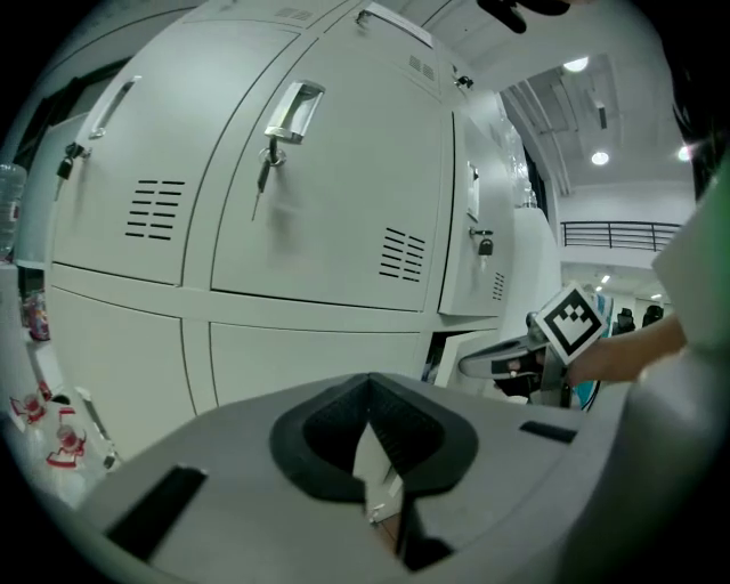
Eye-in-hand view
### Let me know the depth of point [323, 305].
0.18 metres.

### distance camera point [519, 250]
0.36 metres.

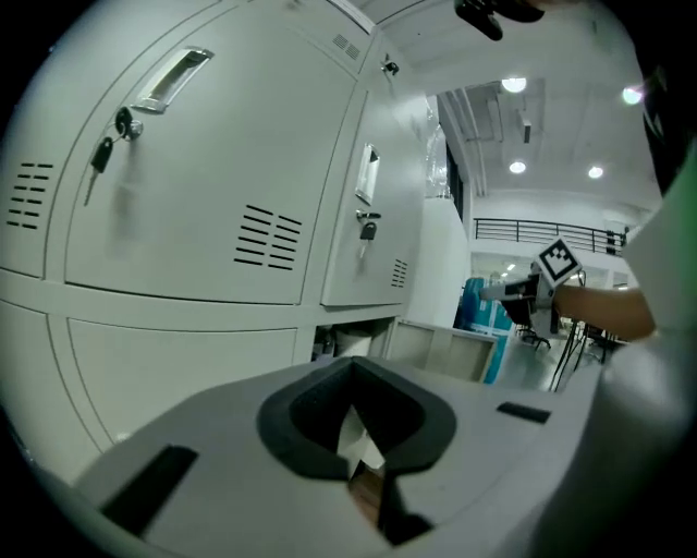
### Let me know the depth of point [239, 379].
0.15 metres.

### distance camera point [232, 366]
0.15 metres.

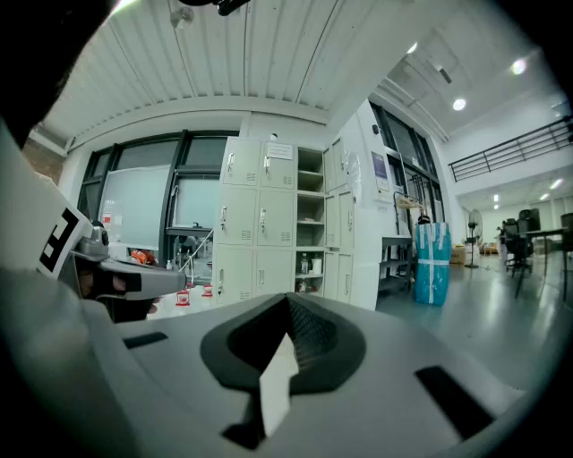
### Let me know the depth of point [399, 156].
2.49 metres.

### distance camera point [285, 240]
1.01 metres.

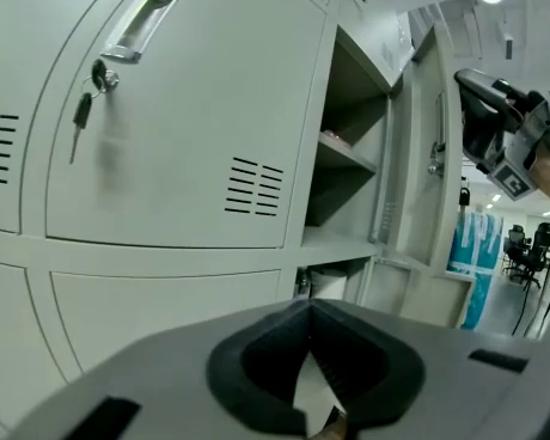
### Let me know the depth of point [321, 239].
0.36 metres.

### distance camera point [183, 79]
0.14 metres.

